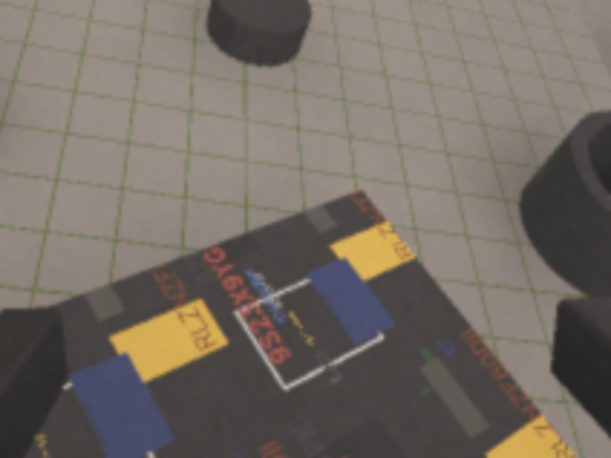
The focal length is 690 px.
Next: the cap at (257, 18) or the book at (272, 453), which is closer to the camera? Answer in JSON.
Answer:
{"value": "book"}
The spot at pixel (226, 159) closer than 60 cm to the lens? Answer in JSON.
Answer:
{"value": true}
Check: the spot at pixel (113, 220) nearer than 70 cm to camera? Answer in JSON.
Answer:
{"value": true}
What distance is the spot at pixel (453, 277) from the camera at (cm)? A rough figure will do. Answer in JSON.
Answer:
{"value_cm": 34}
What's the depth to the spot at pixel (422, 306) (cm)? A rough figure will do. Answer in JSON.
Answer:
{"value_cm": 28}
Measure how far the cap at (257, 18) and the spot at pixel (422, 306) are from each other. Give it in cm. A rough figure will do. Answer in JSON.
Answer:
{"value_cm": 19}
